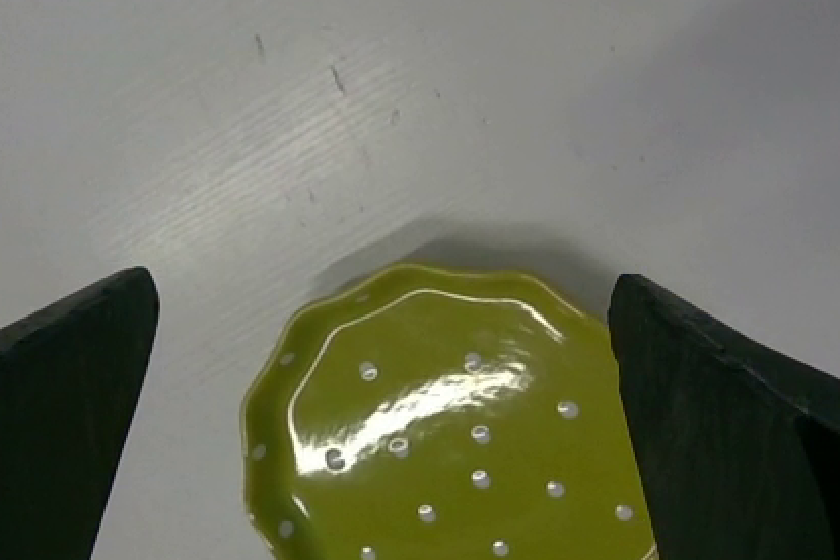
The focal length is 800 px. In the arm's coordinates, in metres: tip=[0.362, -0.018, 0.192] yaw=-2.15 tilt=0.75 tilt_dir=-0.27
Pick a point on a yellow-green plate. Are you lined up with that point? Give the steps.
Yellow-green plate: pixel (463, 502)
Where the gripper would land if it went straight down: (522, 166)
Gap right in the image: about -0.020 m
Gap up in the image: about -0.148 m
Image right, in the arm's axes = (cos(yaw), sin(yaw)) = (cos(-2.15), sin(-2.15)) = (-0.547, -0.837)
Image up, in the arm's axes = (-sin(yaw), cos(yaw)) = (0.837, -0.547)
Move = gap right * image right + gap up * image up = -0.020 * (-0.547, -0.837) + (-0.148) * (0.837, -0.547) = (-0.113, 0.098) m
New position = tip + move = (0.362, -0.018) + (-0.113, 0.098) = (0.249, 0.080) m
Length of the move = sqrt((-0.113)^2 + 0.098^2) = 0.150 m
Lined up (within 0.02 m)? 0.150 >= 0.02, so no
